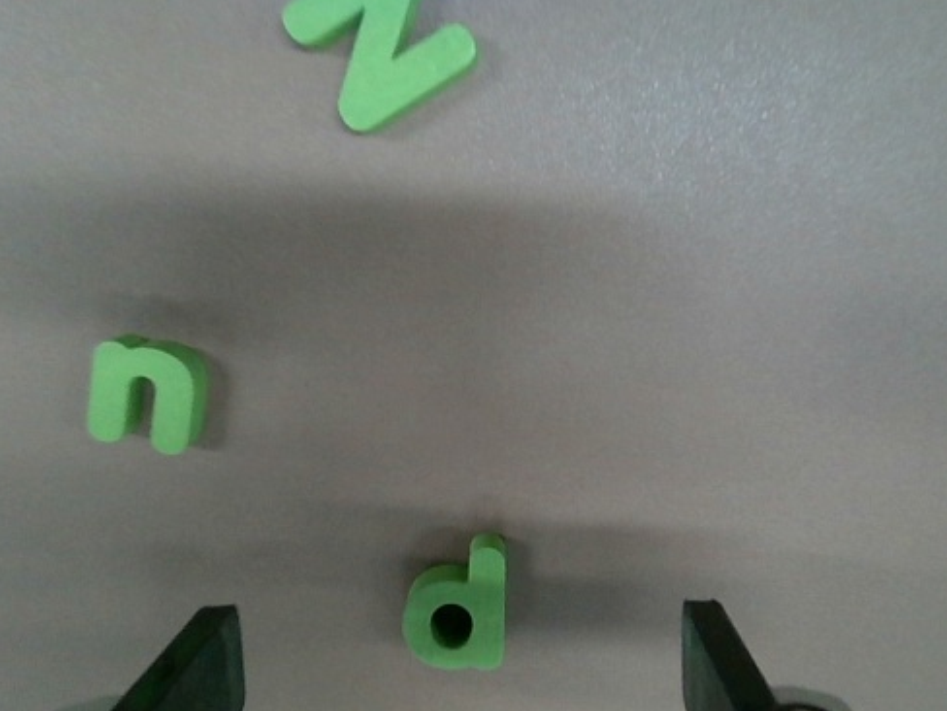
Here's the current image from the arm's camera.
Question: Estimate the camera's range to the small green letter @ column 130, row 360. Give it in mm.
Answer: 164 millimeters

Question: Should the end effector go left or right so it's aligned with the small green letter @ column 130, row 360?
Answer: left

Question: Vertically, in the tool's frame, how far is it from the tool tip's line to the small green letter @ column 130, row 360 in mm?
Answer: up 55 millimeters

